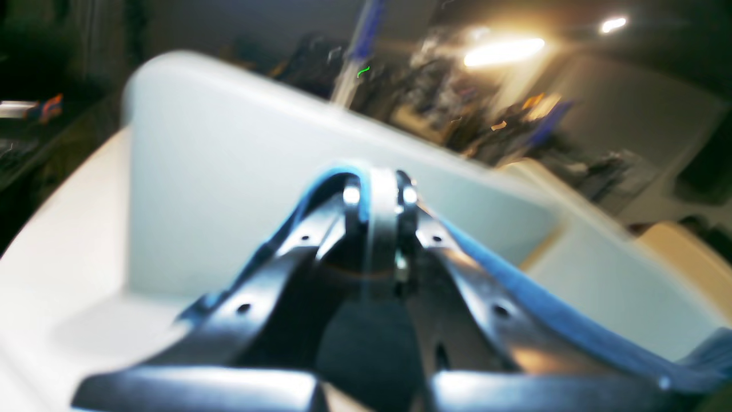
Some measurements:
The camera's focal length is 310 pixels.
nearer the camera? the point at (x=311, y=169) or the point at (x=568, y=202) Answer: the point at (x=311, y=169)
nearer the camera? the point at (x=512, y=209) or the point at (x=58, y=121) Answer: the point at (x=512, y=209)
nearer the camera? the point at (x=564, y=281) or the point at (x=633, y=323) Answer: the point at (x=633, y=323)
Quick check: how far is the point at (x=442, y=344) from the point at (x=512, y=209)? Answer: ~587 mm
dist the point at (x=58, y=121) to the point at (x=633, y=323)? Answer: ~1302 mm
